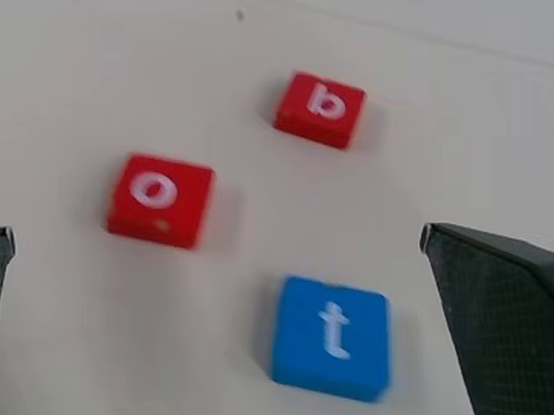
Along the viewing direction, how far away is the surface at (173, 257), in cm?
20.0 centimeters.

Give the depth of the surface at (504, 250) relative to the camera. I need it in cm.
8.7 centimeters.

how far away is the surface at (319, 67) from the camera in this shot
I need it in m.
0.279 meters.

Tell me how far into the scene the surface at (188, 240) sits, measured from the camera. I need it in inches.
7.8 inches.

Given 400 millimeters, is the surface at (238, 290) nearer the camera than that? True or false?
True.

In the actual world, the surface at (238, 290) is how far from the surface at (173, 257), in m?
0.025 meters.

